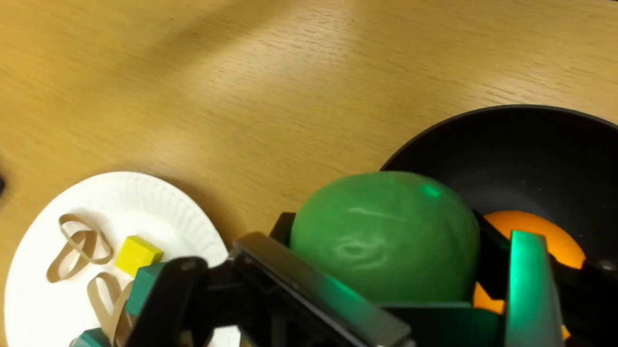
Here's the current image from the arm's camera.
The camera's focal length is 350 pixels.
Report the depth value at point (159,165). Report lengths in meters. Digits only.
0.327
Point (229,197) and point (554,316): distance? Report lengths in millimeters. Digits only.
257
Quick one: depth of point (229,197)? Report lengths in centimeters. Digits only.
30.6
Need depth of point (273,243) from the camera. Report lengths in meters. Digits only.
0.110
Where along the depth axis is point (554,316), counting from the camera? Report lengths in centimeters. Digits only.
8.2
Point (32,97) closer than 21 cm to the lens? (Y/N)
N.
